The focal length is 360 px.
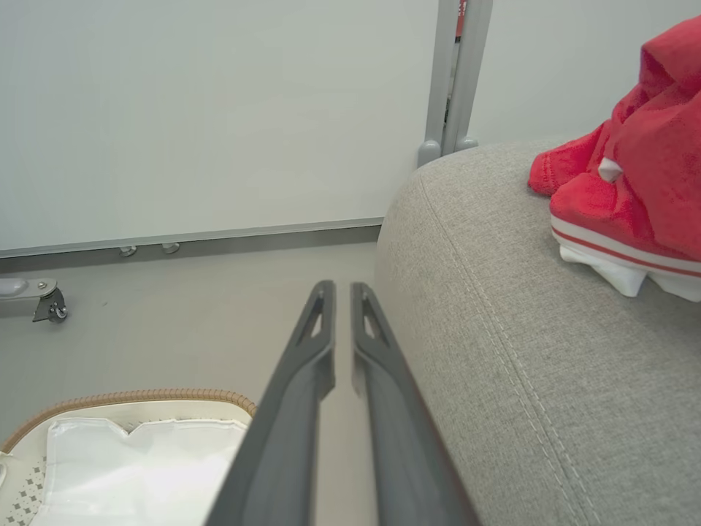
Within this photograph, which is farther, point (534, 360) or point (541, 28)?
point (541, 28)

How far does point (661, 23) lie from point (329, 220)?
24.97 inches

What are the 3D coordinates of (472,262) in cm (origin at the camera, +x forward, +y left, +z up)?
(27.5, -9.1, 0.0)

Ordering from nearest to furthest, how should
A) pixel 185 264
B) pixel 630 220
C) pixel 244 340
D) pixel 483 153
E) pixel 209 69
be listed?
pixel 630 220, pixel 483 153, pixel 209 69, pixel 244 340, pixel 185 264

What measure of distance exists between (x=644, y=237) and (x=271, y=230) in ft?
2.090

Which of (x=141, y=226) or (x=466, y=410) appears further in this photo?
(x=141, y=226)

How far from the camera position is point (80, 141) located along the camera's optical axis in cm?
57.4

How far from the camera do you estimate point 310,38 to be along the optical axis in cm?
52.4

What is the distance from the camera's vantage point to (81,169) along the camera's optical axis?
23.92 inches

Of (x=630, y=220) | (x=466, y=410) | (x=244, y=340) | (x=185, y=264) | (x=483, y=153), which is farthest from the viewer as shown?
(x=185, y=264)

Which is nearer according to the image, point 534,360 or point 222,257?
point 534,360

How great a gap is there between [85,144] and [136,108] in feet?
0.399

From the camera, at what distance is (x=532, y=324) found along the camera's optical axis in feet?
0.735

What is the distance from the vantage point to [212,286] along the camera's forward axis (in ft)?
2.350

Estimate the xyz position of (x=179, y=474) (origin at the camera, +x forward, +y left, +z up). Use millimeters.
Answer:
(412, 205, -254)

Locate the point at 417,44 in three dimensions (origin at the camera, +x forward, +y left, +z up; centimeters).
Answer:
(55.0, -10.2, 33.4)

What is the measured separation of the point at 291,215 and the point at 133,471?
49.1 centimetres

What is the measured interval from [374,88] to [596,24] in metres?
0.354

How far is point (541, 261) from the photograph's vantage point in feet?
0.825

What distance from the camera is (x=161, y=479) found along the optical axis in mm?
407

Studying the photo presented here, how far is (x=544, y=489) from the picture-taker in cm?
17.8

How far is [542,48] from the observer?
57.4 centimetres

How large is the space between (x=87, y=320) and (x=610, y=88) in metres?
1.043
